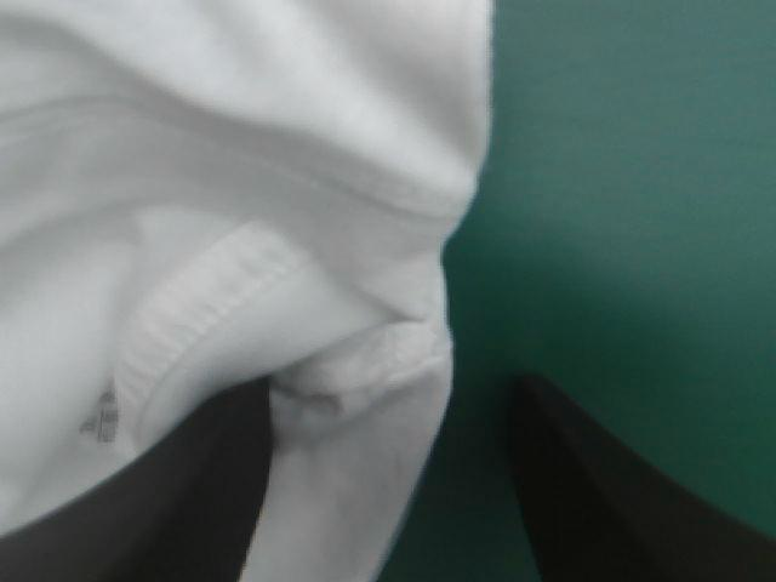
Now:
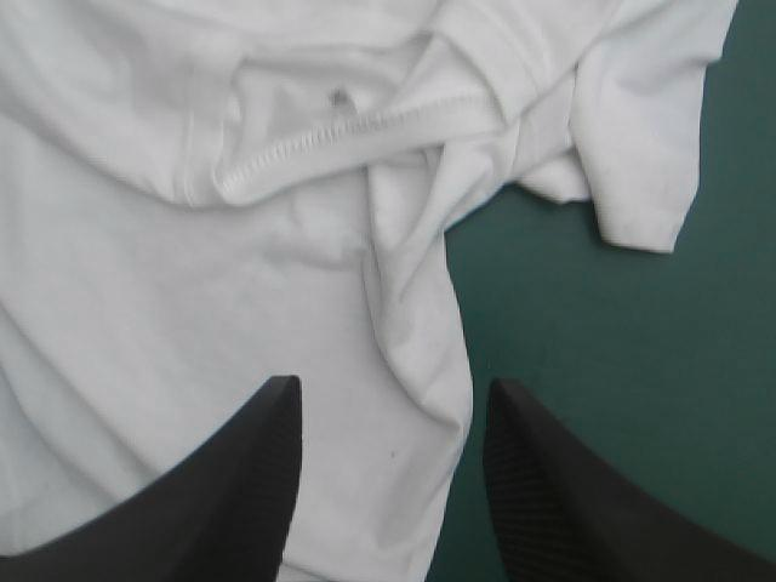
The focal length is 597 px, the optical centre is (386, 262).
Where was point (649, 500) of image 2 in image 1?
on the gripper
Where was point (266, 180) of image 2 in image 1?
out of view
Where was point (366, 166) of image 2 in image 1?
out of view
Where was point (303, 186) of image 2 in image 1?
out of view
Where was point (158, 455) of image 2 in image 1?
out of view
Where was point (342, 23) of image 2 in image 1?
out of view
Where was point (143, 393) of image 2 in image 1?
out of view
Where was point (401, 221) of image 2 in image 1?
out of view
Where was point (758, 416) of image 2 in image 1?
out of view
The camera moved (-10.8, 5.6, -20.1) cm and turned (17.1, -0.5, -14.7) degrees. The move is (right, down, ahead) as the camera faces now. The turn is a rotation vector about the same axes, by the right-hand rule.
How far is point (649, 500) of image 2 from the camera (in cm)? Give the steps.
Same point in image 1: it moves with the camera, so can't triangulate
Depth by eye ≈ 7.9 cm
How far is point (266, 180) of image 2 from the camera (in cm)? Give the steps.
Same point in image 1: out of view, so can't triangulate
Depth by eye ≈ 32.0 cm
